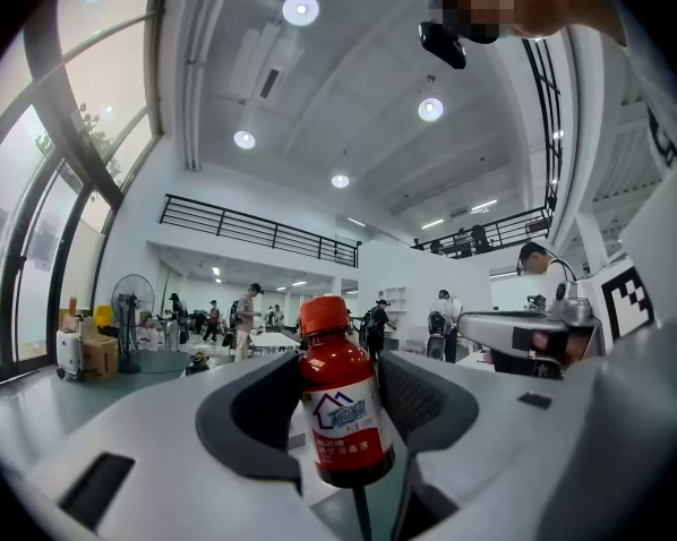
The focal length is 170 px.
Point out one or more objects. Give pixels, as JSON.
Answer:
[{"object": "small bottle", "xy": [341, 405]}]

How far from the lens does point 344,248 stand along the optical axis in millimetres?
6729

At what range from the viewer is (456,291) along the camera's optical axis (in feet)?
11.564

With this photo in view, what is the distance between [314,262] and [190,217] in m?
3.752

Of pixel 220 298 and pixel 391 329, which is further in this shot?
pixel 220 298

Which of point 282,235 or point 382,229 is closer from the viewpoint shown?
point 282,235

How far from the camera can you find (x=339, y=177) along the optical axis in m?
4.837

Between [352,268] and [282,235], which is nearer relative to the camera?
[282,235]

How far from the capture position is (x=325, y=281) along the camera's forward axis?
20.748 ft

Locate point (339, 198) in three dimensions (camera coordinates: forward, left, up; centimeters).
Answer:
(647.4, -2.2, 285.4)

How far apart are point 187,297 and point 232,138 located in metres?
6.622

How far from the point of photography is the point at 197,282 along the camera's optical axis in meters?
6.463

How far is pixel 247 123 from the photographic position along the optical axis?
360.0 cm

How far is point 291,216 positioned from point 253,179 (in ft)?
5.655

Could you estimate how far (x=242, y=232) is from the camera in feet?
14.218

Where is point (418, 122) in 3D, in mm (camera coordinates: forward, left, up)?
(3836, -2356, 4364)

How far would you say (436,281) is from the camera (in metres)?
3.909

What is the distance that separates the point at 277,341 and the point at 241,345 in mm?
867
